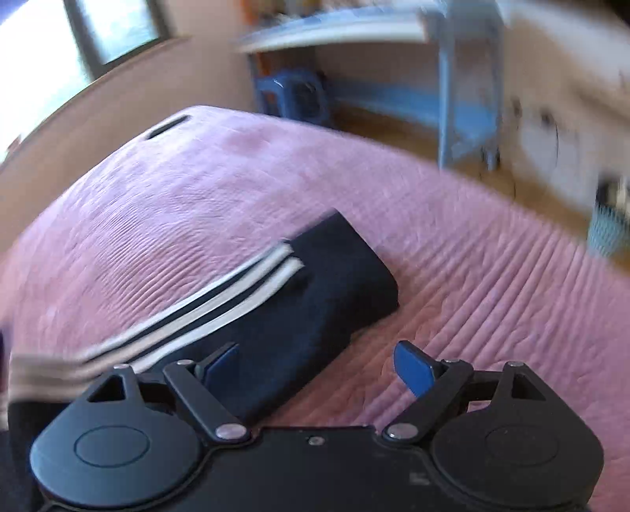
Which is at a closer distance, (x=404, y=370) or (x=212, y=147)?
(x=404, y=370)

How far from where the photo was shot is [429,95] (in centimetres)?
114.1

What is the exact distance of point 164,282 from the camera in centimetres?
26.3

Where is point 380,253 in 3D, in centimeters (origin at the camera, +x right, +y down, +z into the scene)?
(5.0, -1.7, 23.0)

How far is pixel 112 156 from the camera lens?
85.3cm

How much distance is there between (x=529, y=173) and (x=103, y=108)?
2.25 m

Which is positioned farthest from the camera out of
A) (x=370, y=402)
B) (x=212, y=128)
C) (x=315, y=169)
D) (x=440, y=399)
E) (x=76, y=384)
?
(x=212, y=128)

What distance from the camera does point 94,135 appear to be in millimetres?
1189

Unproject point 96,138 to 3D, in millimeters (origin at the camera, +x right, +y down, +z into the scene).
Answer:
(-1291, -792, 1209)

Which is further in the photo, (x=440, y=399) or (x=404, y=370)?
(x=404, y=370)

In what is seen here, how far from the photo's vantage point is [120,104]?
1191 mm

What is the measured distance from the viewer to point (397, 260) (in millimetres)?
223

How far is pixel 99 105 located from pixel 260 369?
1.85 m

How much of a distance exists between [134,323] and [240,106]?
1.78 metres

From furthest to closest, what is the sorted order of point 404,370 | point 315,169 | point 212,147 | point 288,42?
point 288,42 > point 212,147 > point 315,169 > point 404,370

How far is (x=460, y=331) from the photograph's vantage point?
0.584 ft

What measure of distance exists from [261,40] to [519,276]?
156.4cm

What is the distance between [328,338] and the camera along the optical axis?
187 mm

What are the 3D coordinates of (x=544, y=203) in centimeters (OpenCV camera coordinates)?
(92.6, -29.2, 91.3)

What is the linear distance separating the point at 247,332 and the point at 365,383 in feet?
0.29

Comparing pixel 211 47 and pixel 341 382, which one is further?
pixel 211 47

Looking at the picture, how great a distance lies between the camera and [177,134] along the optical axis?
678 millimetres

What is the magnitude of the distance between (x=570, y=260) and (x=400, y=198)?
0.593ft
